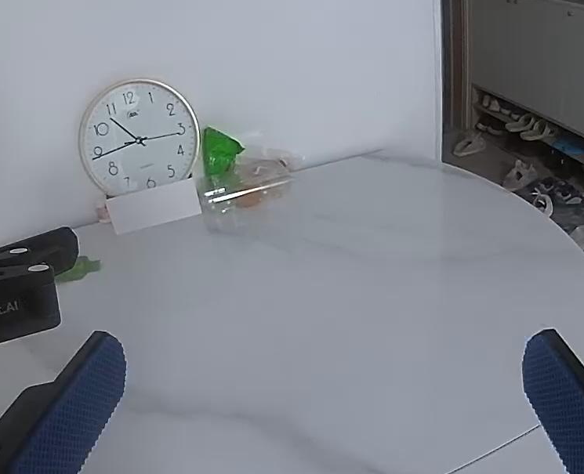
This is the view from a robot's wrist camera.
how far behind the surface at (506, 372), depth-wise, is the container at (247, 188)? Measure in inches. Number only. 16.1
Length of the straight line joining the bag at (220, 149) and the surface at (216, 270)? Measure in inches. Number only. 11.6
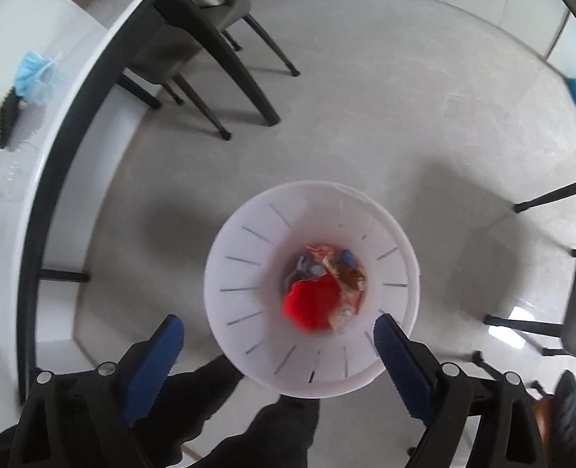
Length of the straight line joining the surface at (377, 271) and the surface at (189, 247)? Measure in inches. Number only. 29.4
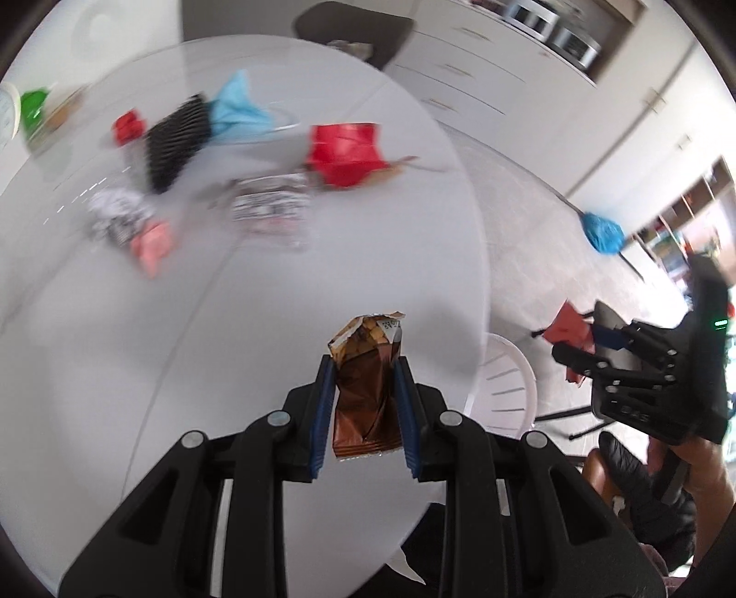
Length of the straight line joining the crinkled brown wrapper at (365, 391) and the white worktop at (229, 345)? Measure in inches. Number only. 5.4
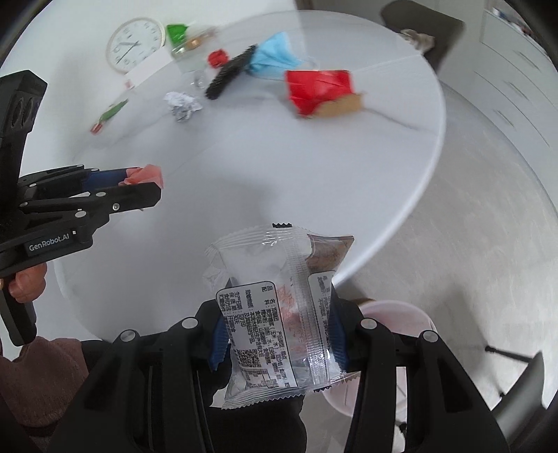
Length of the straight line joining the blue face mask at (276, 55) and the red wrapper at (313, 91)? Measure in inches. Number only. 5.5
